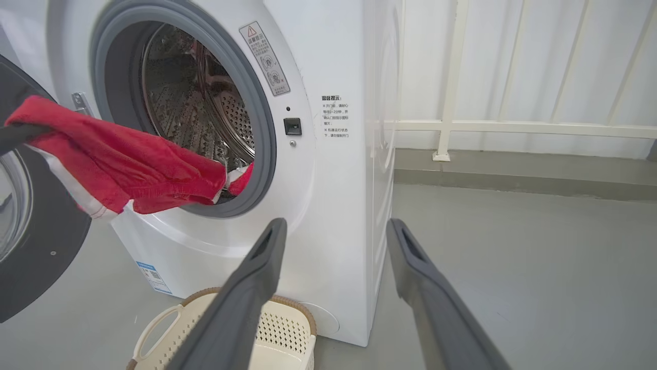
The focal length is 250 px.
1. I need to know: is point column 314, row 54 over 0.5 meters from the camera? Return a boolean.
false
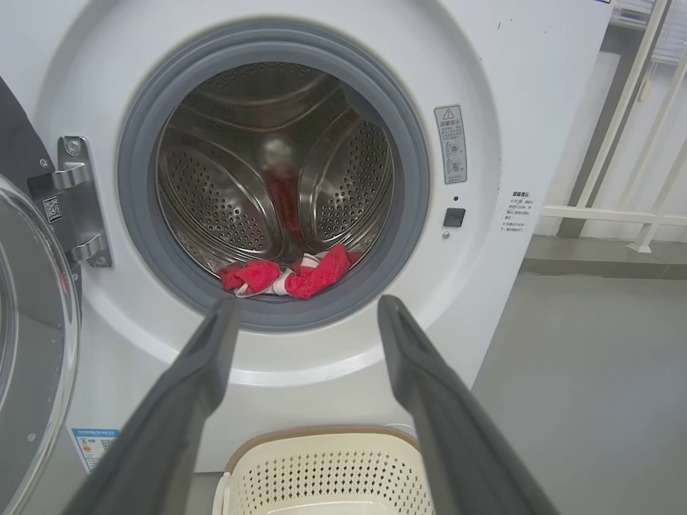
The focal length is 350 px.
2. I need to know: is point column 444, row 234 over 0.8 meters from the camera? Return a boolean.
false
